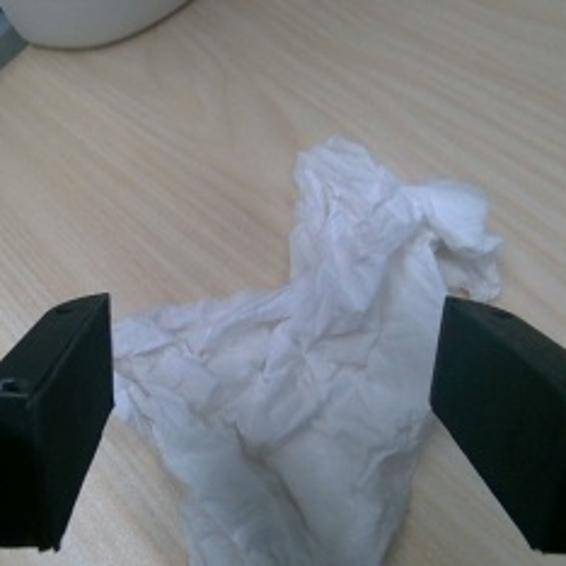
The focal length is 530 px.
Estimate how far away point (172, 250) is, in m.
0.168
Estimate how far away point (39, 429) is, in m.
0.066
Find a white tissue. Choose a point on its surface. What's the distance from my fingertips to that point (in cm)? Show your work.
Where the fingertips would meet: at (263, 320), depth: about 11.2 cm
White tissue: at (274, 380), depth: about 14.7 cm
Forward = object depth - fingertip depth = 14.7 - 11.2 = 3.5 cm
Right of the fingertips: about 0.6 cm
Down from the fingertips: about 1.9 cm
Distance = sqrt(forward^2 + right^2 + down^2) = sqrt(3.5^2 + 0.6^2 + 1.9^2) = 4.0 cm
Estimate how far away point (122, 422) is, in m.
0.147
